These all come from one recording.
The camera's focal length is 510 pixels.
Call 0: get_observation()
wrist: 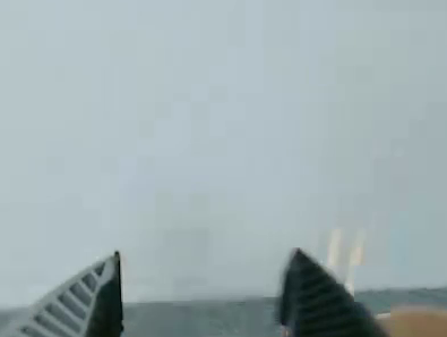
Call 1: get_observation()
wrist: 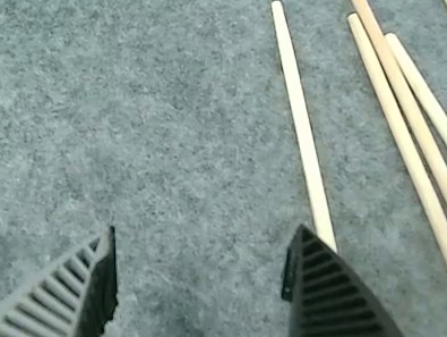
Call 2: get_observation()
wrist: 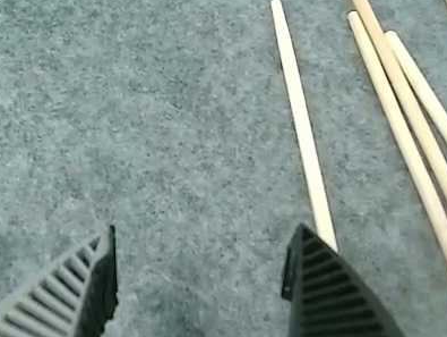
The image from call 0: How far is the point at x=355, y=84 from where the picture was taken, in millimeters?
459
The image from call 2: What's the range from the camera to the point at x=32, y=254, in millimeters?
150
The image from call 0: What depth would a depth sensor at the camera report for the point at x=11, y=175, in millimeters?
415
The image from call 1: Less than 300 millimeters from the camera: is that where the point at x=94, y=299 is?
Yes
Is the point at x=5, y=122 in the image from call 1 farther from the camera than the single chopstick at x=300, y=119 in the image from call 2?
No
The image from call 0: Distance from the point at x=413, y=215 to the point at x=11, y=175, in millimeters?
394
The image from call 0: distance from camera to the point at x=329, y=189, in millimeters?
508
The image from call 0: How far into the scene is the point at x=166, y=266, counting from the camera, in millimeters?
491
